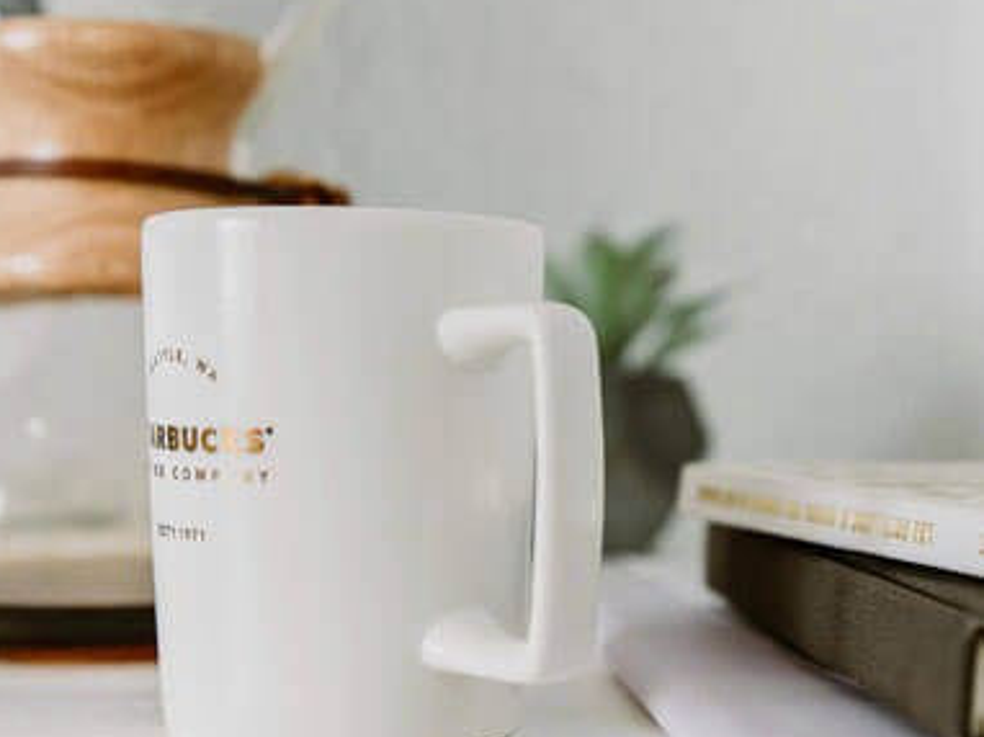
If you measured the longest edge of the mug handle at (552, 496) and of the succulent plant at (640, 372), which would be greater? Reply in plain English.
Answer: the succulent plant
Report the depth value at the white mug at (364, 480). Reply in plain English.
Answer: It's 40.5 centimetres away.
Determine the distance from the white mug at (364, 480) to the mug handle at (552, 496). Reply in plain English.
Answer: Looks like 4.1 centimetres.
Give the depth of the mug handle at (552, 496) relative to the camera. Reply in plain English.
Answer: About 39.0 centimetres from the camera.
